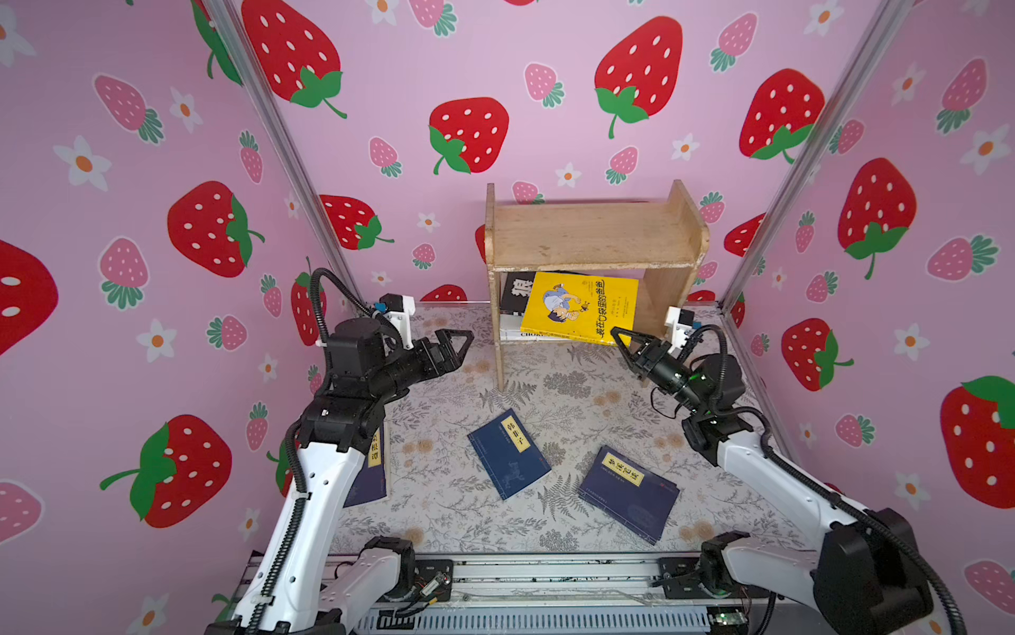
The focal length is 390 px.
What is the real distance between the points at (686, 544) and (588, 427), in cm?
32.0
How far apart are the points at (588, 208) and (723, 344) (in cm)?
41.9
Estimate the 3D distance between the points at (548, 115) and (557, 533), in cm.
90.7
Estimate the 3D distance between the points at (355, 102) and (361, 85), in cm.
3.7
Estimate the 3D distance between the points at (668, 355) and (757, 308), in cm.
67.3
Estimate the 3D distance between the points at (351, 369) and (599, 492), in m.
0.60
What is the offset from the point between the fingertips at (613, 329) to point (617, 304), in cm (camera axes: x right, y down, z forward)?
1.1, -5.0, 1.7
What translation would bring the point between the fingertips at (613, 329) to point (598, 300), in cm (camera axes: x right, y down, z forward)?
-2.3, -5.9, 3.0
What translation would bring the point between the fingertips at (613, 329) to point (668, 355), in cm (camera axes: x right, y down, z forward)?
8.4, 4.7, -5.2
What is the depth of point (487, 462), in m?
0.91
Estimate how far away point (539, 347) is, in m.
1.14
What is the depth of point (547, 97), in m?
0.83
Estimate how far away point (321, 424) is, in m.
0.47
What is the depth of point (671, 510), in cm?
82.0
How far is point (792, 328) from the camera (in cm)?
97.3
